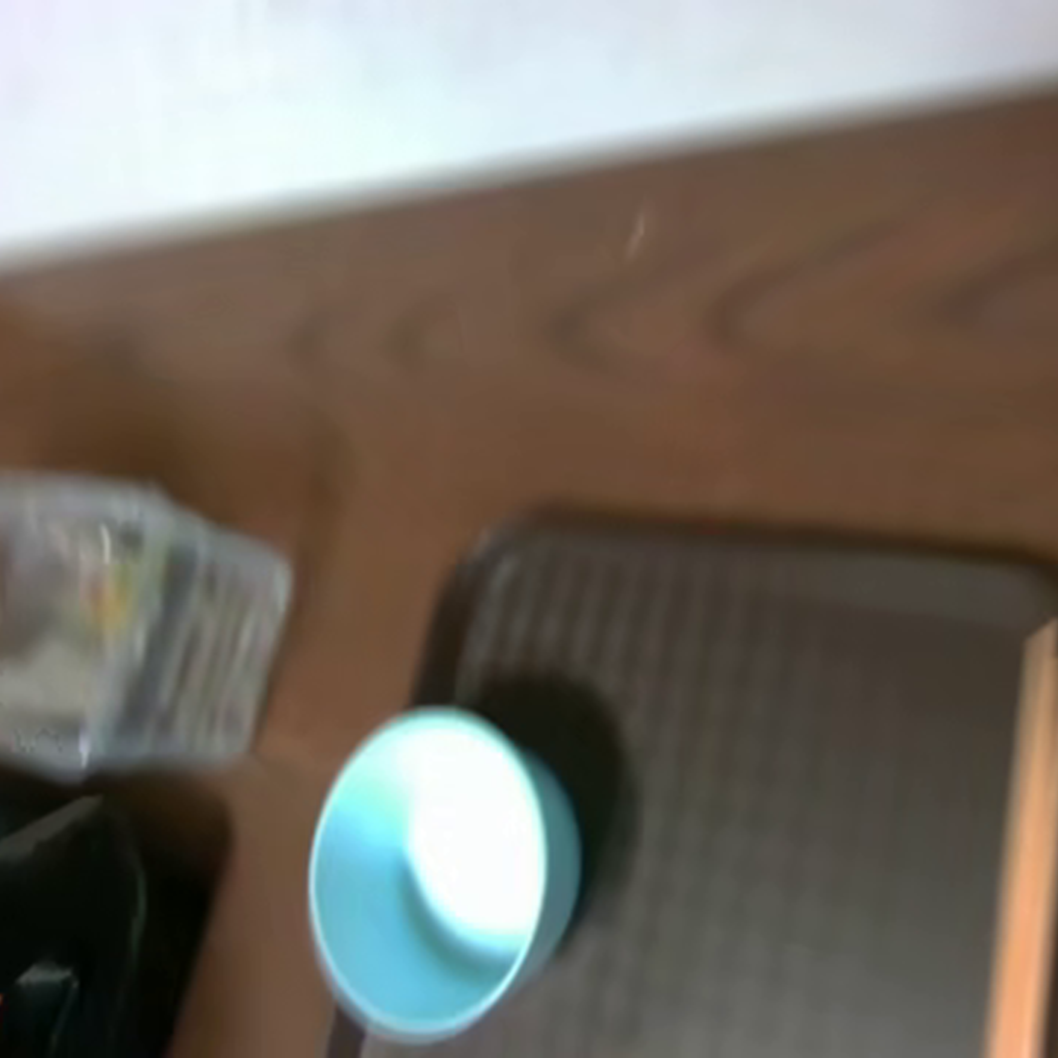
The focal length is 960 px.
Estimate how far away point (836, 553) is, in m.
0.384
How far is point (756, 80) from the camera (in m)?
0.443
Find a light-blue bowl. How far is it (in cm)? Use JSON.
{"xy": [445, 850], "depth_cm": 43.5}
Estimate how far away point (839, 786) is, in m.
0.361
